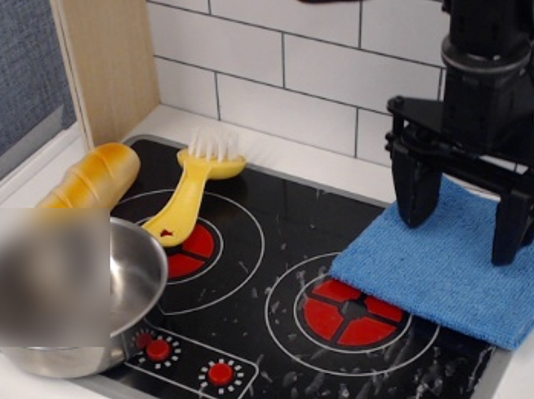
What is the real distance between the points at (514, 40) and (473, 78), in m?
0.024
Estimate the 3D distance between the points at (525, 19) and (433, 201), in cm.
12.9
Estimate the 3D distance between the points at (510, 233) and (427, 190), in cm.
6.2
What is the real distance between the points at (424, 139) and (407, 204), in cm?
3.6
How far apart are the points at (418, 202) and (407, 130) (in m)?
0.042
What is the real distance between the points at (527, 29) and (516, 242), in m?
0.105
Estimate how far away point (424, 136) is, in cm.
48.4
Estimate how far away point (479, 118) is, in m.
0.438
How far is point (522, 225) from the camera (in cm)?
45.5
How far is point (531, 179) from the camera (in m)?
0.445
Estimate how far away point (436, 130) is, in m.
0.461
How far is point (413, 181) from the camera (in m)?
0.488
